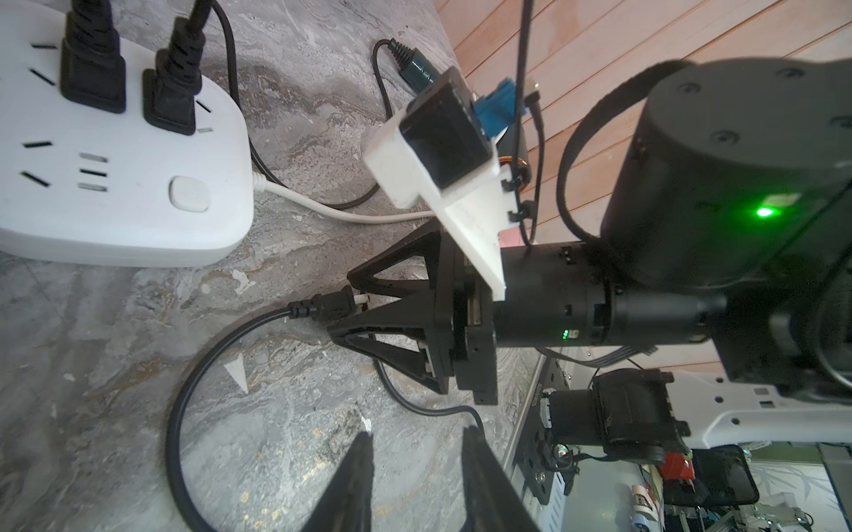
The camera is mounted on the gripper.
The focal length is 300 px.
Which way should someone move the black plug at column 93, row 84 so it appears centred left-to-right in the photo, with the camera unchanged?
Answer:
right
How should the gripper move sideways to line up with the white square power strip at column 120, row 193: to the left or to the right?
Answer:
left
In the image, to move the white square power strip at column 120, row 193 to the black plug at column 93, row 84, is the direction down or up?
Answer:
up
